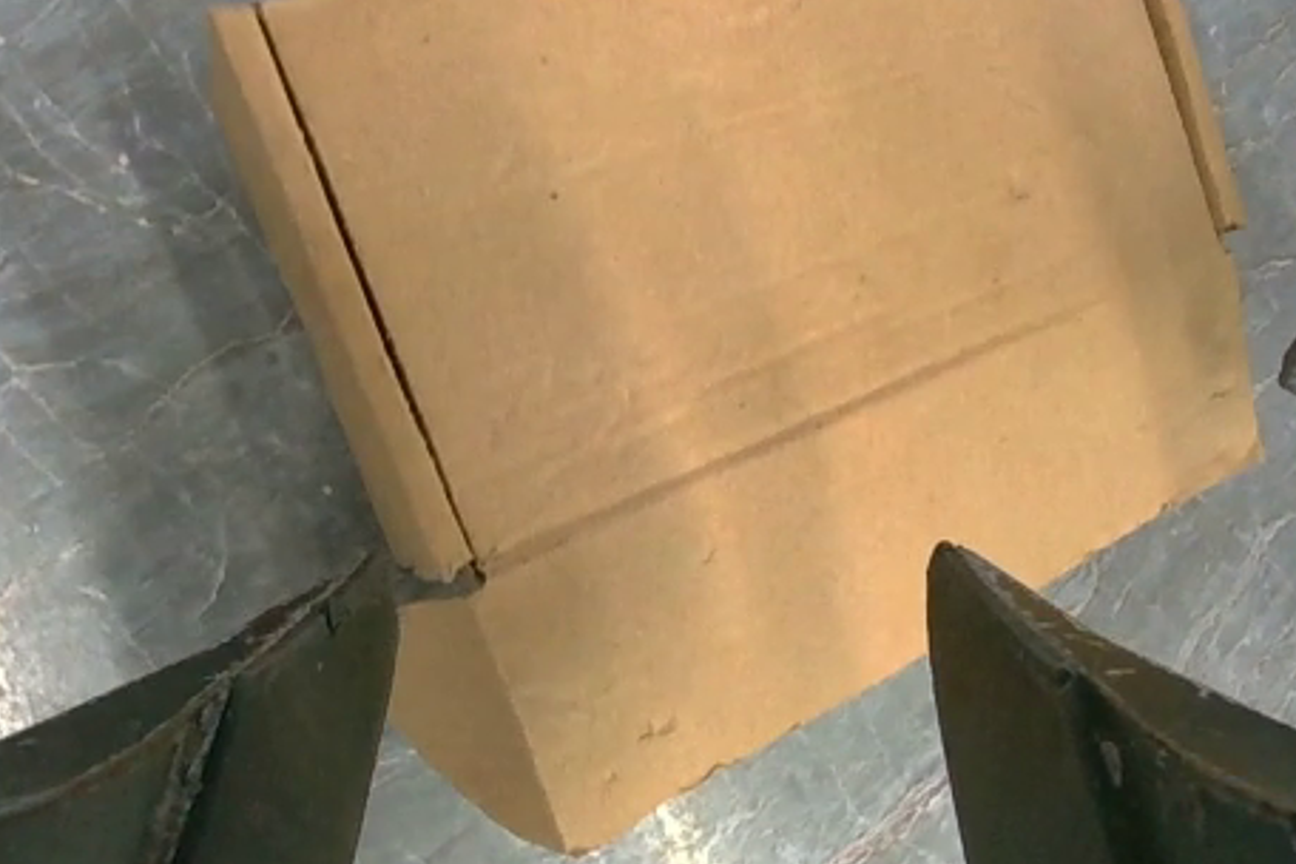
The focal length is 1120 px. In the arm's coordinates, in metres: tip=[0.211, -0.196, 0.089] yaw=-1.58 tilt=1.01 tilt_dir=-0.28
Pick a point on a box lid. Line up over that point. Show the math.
Box lid: at (692, 180)
Going straight down, the gripper lands at: (592, 577)
Error right in the picture ≈ 0.017 m
Error up in the picture ≈ 0.065 m
Picture right, in the arm's axes = (cos(yaw), sin(yaw)) = (cos(-1.58), sin(-1.58)) = (-0.009, -1.000)
Picture up, in the arm's axes = (-sin(yaw), cos(yaw)) = (1.000, -0.009)
Move = error right * picture right + error up * picture up = 0.017 * (-0.009, -1.000) + 0.065 * (1.000, -0.009) = (0.065, -0.018) m
Target = tip + move = (0.211, -0.196) + (0.065, -0.018) = (0.276, -0.214) m
Length of the move = sqrt(0.065^2 + (-0.018)^2) = 0.067 m
Lined up to begin with (within 0.02 m)? 0.067 >= 0.02, so no
